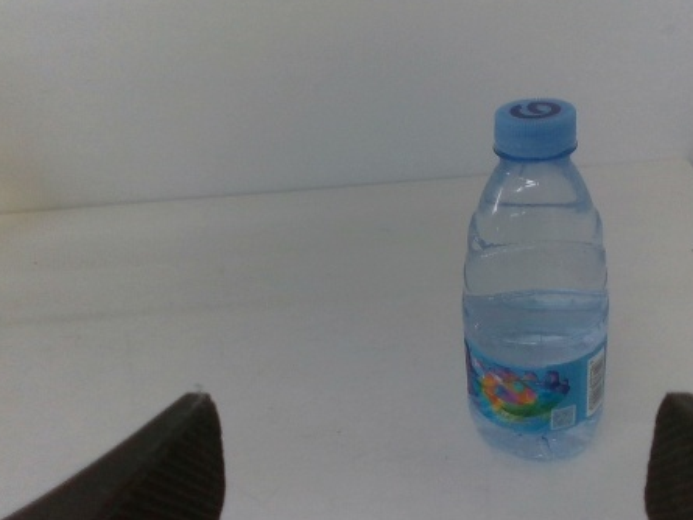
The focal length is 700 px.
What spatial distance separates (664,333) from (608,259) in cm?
9.1

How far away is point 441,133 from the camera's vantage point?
0.615 m

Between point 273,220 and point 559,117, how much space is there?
1.235 ft

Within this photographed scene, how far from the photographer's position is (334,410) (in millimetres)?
382

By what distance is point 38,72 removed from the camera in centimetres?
62.3

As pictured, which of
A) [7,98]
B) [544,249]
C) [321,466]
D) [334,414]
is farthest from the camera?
[7,98]

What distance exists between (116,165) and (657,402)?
1.667 ft

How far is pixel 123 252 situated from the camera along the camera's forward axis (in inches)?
22.77

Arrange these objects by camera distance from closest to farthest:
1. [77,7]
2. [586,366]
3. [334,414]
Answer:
[586,366] < [334,414] < [77,7]

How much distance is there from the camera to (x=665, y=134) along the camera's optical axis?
0.593 meters

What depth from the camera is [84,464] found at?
1.227 feet

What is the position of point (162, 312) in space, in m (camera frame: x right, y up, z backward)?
(-0.125, -0.036, -0.492)

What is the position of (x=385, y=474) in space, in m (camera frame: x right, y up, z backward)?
(0.019, -0.103, -0.338)

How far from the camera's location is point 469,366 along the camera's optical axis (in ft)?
1.048

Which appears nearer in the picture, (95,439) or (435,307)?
(95,439)

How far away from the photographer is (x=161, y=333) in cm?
46.9

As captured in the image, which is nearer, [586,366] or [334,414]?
[586,366]

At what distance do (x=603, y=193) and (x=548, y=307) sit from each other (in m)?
0.316

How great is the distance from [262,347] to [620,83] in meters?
0.371

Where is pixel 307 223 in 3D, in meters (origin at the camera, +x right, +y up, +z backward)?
(-0.032, 0.030, -0.583)

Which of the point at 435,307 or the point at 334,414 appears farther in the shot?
the point at 435,307

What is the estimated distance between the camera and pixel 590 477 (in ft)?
1.041

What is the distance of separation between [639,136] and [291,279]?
329mm
